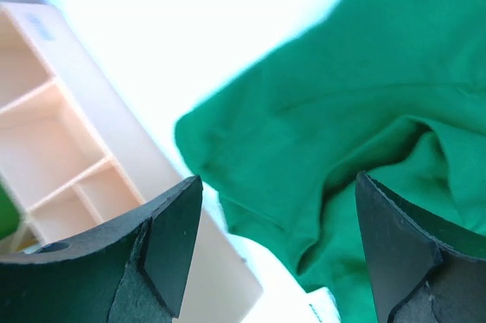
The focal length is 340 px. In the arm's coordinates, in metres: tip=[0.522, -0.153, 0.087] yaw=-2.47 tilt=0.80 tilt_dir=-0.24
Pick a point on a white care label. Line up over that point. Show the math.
White care label: pixel (322, 301)
Where the gripper would land: (332, 148)
Gap right in the picture ≈ -0.009 m
Gap up in the picture ≈ -0.122 m
Picture right, in the arm's axes = (cos(yaw), sin(yaw)) = (cos(-2.47), sin(-2.47)) = (-0.783, -0.622)
Picture up, in the arm's axes = (-sin(yaw), cos(yaw)) = (0.622, -0.783)
Move = gap right · picture right + gap up · picture up = -0.009 · (-0.783, -0.622) + (-0.122) · (0.622, -0.783) = (-0.069, 0.101) m
Goal = tip + move = (0.522, -0.153) + (-0.069, 0.101) = (0.453, -0.052) m
Length of the move = √((-0.069)² + 0.101²) = 0.122 m
Already lined up (within 0.02 m)? 0.122 ≥ 0.02, so no
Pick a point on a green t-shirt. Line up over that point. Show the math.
Green t-shirt: pixel (421, 85)
Where the gripper would land: (332, 148)
Gap right in the picture ≈ 0.045 m
Gap up in the picture ≈ 0.039 m
Picture right, in the arm's axes = (cos(yaw), sin(yaw)) = (cos(-2.47), sin(-2.47)) = (-0.783, -0.622)
Picture up, in the arm's axes = (-sin(yaw), cos(yaw)) = (0.622, -0.783)
Move = gap right · picture right + gap up · picture up = 0.045 · (-0.783, -0.622) + 0.039 · (0.622, -0.783) = (-0.011, -0.059) m
Goal = tip + move = (0.522, -0.153) + (-0.011, -0.059) = (0.511, -0.212) m
Length of the move = √((-0.011)² + (-0.059)²) = 0.060 m
Already lined up (within 0.02 m)? 0.060 ≥ 0.02, so no
